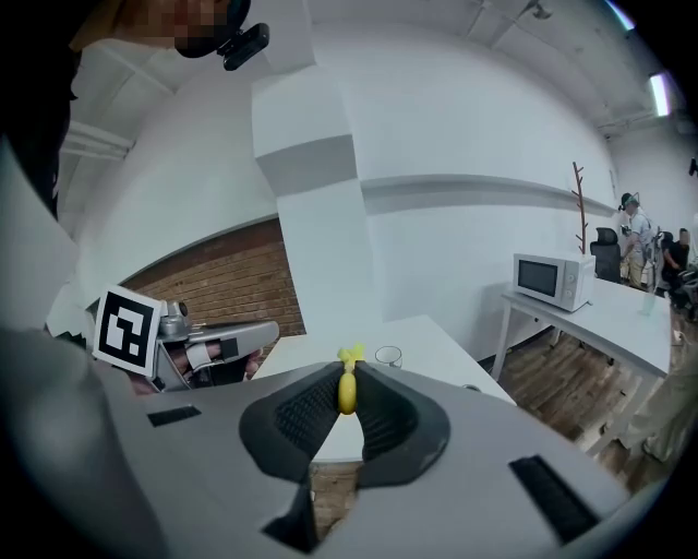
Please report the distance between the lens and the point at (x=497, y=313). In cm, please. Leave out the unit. 99.2
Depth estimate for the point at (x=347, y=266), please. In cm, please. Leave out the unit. 76.2
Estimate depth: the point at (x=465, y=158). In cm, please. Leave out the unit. 65.7
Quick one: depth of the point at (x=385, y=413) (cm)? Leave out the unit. 7.0
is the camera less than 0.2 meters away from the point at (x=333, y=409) yes
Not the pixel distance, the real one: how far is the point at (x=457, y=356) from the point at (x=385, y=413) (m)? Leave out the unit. 0.553
